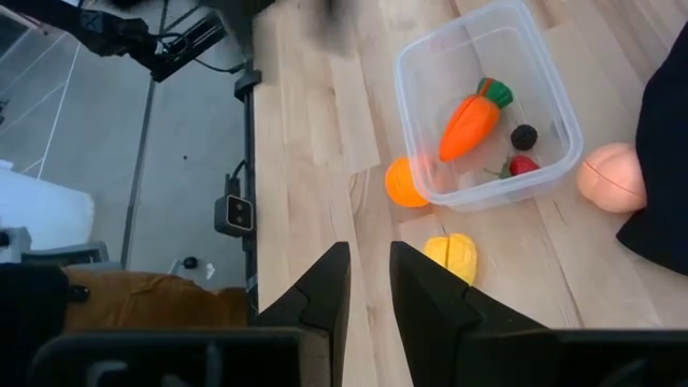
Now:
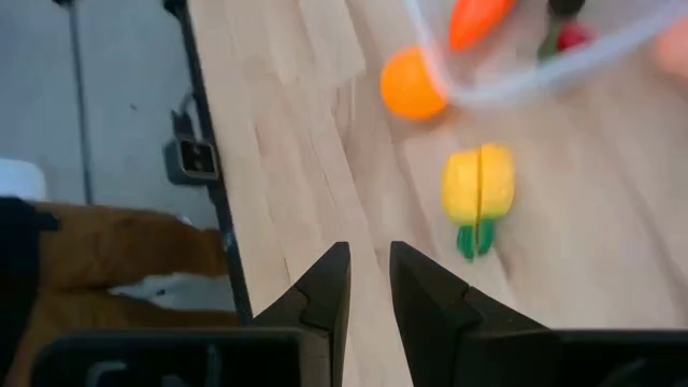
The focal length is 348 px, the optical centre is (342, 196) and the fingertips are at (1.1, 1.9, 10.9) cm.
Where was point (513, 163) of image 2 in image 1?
[475, 250]
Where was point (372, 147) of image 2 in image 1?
[376, 224]
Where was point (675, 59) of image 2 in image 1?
[590, 189]
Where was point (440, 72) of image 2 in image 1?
[422, 179]
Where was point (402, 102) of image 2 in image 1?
[400, 195]
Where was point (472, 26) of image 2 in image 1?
[457, 145]
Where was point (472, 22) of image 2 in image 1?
[457, 142]
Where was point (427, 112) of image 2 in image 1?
[416, 205]
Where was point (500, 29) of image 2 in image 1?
[477, 150]
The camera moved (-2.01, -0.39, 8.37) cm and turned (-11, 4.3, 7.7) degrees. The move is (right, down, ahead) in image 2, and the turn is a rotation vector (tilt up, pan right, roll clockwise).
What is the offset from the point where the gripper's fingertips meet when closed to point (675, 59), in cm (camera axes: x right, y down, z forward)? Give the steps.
Match in image 1: (590, 189)
Lens distortion: small
Corrected for the turn = (590, 189) rotated by (11, -4.3, -7.7) degrees = (552, 92)
Shift in x = 552 − 675 = -123 px
Pixels from centre = 552 − 342 = 210 px
Depth = (focal length × move right − pixels from centre × move ahead) / shift = (348 × (-2.01) − 210 × 8.37) / (-123) = (-699.48 − 1757.7) / (-123) = -2457.18 / (-123) = 20.0 cm
Right of the camera ≈ 19.4 cm
Down from the camera ≈ -8.0 cm
From the fingertips = (right, down, depth) − fingertips = (19.4, -8.0, 20.0) − (1.1, 1.9, 10.9) = (18.3, -9.9, 9.1) cm
Between the fingers? no
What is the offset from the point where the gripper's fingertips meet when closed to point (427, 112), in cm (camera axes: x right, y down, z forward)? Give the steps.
Match in image 1: (416, 205)
Lens distortion: small
Corrected for the turn = (416, 205) rotated by (11, -4.3, -7.7) degrees = (386, 130)
Shift in x = 386 − 427 = -41 px
Pixels from centre = 386 − 342 = 44 px
Depth = (focal length × move right − pixels from centre × move ahead) / shift = (348 × (-2.01) − 44 × 8.37) / (-41) = (-699.48 − 368.28) / (-41) = -1067.76 / (-41) = 26.0 cm
Right of the camera = (x − centre x) × depth / focal length = (427 − 342) × 26.0 / 348 = 6.4 cm
Down from the camera = (y − centre y) × depth / focal length = (112 − 196) × 26.0 / 348 = -6.3 cm
From the fingertips = (right, down, depth) − fingertips = (6.4, -6.3, 26.0) − (1.1, 1.9, 10.9) = (5.3, -8.2, 15.1) cm
Between the fingers? no
